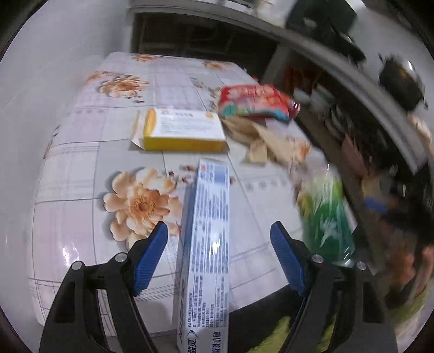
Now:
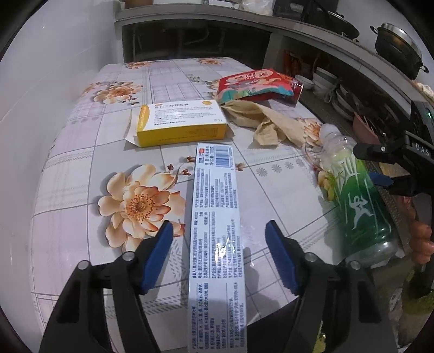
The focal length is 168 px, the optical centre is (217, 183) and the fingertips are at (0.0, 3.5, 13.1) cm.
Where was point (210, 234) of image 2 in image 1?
[206, 239]
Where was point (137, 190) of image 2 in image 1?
[140, 191]
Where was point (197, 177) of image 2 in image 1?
[198, 191]
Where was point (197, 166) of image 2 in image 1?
[198, 181]
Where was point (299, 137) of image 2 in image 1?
[287, 158]
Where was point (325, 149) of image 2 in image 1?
[308, 172]
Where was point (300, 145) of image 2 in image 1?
[287, 165]
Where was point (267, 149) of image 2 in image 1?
[257, 166]
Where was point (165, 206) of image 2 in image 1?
[164, 209]
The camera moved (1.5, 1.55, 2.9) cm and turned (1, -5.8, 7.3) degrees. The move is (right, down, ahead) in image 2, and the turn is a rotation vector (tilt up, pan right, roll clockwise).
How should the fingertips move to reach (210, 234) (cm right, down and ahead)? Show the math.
In image 1: (206, 239)
Lens distortion: small
With the camera's turn undone = (206, 239) rotated by (-1, 5.8, -7.3) degrees = (230, 242)
Shift in x = 230 - 210 = 20 px
Pixels from centre = 230 - 217 = 13 px
Depth = (focal length * move right - pixels from centre * move ahead) / shift = (168 * 1.5 - 13 * 2.9) / 20 = (252 - 37.7) / 20 = 214.3 / 20 = 10.7 cm
Right of the camera ~ -0.5 cm
Down from the camera ~ 3.4 cm
From the fingertips = (right, down, depth) - fingertips = (-0.5, 3.4, 10.7) - (0.0, 3.5, 13.1) = (-0.5, -0.1, -2.4) cm
Between the fingers? yes
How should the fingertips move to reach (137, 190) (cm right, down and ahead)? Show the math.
In image 1: (140, 191)
Lens distortion: small
With the camera's turn undone = (140, 191) rotated by (-1, 5.8, -7.3) degrees = (161, 202)
Shift in x = 161 - 137 = 24 px
Pixels from centre = 161 - 217 = -56 px
Depth = (focal length * move right - pixels from centre * move ahead) / shift = (168 * 1.5 - (-56) * 2.9) / 24 = (252 - (-162.4)) / 24 = 414.4 / 24 = 17.3 cm
Right of the camera ~ -9.0 cm
Down from the camera ~ 0.8 cm
From the fingertips = (right, down, depth) - fingertips = (-9.0, 0.8, 17.3) - (0.0, 3.5, 13.1) = (-9.0, -2.7, 4.2) cm
Between the fingers? no
